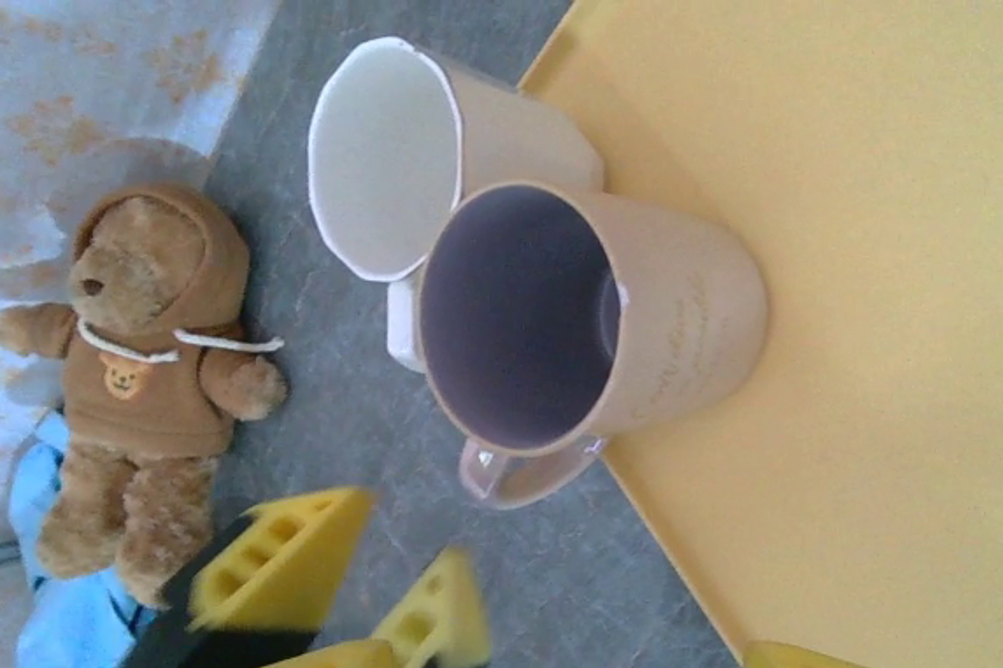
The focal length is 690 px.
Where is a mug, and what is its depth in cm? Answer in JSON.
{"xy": [411, 132], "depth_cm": 27.4}
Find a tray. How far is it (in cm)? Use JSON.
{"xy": [898, 507], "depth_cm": 26.3}
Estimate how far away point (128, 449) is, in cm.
51.6
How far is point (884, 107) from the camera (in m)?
0.247
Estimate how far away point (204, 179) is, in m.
0.536
